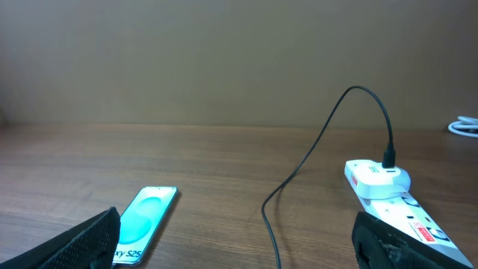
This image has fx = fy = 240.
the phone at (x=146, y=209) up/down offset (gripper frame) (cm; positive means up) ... -19.3
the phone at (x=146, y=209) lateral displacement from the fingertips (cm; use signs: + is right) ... -14.2
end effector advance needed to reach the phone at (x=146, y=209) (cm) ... 22.1
